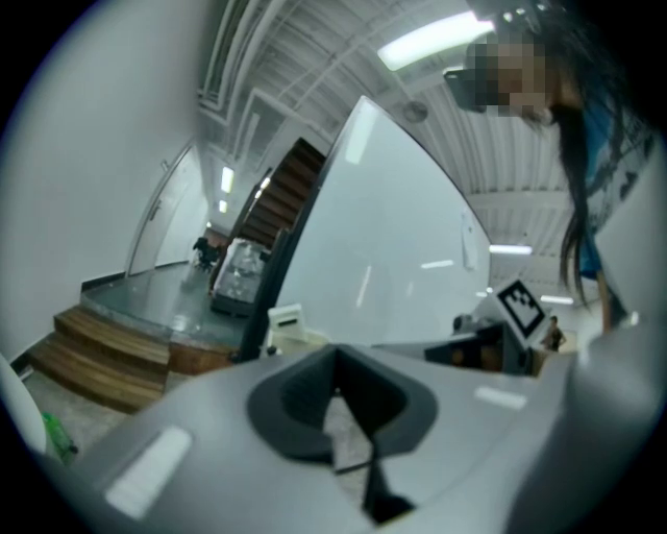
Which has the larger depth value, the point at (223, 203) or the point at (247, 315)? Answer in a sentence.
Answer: Ranking the point at (223, 203) and the point at (247, 315) by depth, the farther comes out as the point at (223, 203).
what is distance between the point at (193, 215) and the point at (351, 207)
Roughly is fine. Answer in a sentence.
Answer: The distance of the point at (193, 215) from the point at (351, 207) is about 4.7 meters.
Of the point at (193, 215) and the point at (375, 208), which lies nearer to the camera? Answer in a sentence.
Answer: Of the point at (193, 215) and the point at (375, 208), the one in front from the camera's view is the point at (375, 208).
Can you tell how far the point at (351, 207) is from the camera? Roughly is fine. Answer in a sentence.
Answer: The range from the camera to the point at (351, 207) is 0.3 meters.
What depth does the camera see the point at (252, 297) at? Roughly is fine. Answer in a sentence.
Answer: In camera coordinates, the point at (252, 297) has a depth of 2.2 meters.
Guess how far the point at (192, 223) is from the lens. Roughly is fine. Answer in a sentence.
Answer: The point at (192, 223) sits 3.2 meters from the camera.
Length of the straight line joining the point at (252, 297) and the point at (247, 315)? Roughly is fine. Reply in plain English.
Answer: Straight-line distance, the point at (252, 297) to the point at (247, 315): 0.3 meters.
